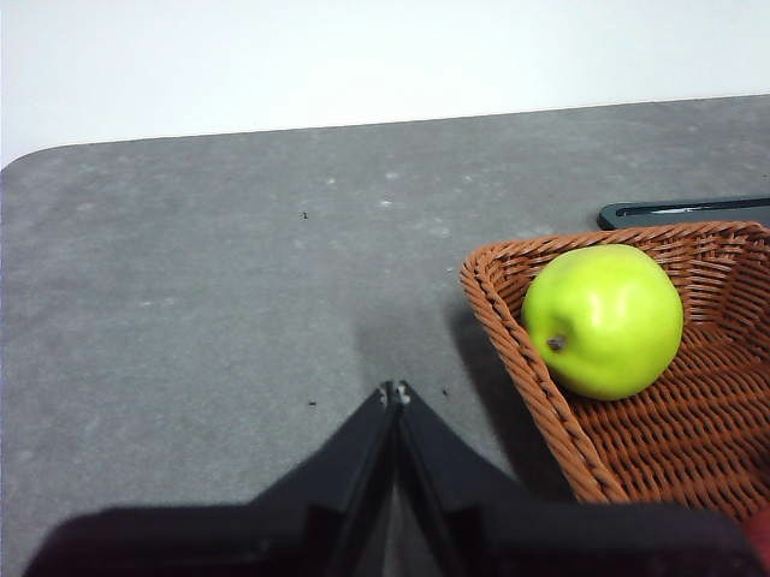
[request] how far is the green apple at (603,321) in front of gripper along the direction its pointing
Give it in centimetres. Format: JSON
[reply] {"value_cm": 10.3}
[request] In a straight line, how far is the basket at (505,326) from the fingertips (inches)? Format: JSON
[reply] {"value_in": 4.9}
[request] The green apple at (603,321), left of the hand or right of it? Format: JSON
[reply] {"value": "right"}
